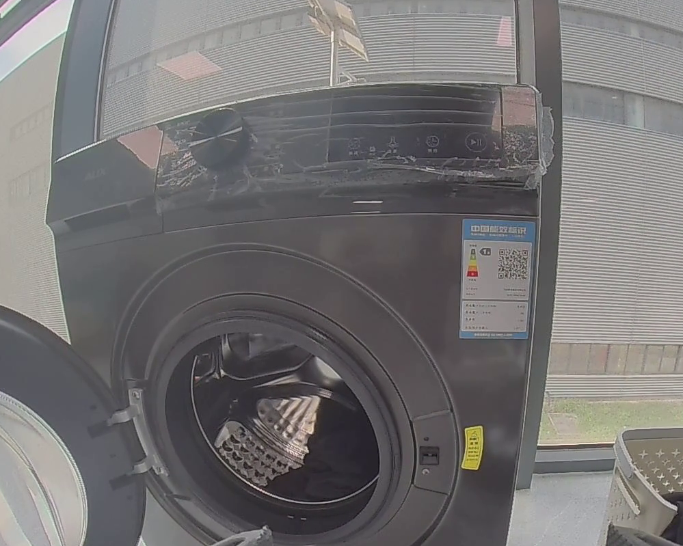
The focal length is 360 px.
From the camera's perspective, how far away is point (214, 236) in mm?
370

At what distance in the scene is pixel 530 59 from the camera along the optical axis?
738 millimetres

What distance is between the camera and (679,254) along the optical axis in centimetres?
69.8

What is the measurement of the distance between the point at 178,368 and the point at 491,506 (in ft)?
1.334

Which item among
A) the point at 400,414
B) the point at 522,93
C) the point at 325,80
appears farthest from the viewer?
the point at 325,80

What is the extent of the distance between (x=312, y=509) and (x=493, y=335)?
1.240 ft

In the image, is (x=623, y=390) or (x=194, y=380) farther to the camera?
(x=623, y=390)

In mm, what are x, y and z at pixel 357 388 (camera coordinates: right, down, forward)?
(14, 116, 350)

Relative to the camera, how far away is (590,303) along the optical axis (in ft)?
2.557

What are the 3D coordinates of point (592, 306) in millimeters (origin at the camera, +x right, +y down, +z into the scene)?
(649, 64, 778)

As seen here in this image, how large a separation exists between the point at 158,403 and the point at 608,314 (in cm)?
100.3

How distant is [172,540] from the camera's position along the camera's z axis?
457 mm

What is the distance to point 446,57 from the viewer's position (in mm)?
923

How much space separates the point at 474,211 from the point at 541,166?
7.2 centimetres

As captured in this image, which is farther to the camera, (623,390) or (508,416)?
(623,390)

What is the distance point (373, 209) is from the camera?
1.058 ft

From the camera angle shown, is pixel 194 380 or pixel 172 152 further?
pixel 194 380

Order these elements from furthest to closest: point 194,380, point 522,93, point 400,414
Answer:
point 194,380 → point 400,414 → point 522,93

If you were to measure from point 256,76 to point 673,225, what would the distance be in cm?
128.2

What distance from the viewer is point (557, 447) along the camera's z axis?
2.803ft

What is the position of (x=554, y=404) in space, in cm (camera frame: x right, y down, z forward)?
(60.0, 36.4, 83.7)

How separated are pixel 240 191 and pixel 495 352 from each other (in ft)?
0.945

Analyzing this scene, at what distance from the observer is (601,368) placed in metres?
0.792
